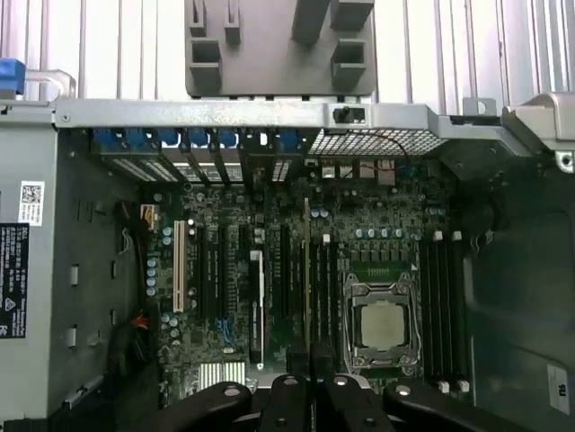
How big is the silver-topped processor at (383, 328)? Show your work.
True size ≈ 4.8 cm
Endpoints: (383, 301), (383, 350)
Apparent size = 350 − 301 = 49 px
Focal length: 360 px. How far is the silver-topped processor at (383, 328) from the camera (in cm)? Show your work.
Depth = focal length × true size ÷ apparent size = 360 × 4.8 ÷ 49 = 35.3 cm
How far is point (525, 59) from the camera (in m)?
0.420
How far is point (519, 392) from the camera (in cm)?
29.3
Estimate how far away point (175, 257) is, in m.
0.334
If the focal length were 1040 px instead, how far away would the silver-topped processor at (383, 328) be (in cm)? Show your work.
Depth = focal length × true size ÷ apparent size = 1040 × 4.8 ÷ 49 = 101.9 cm
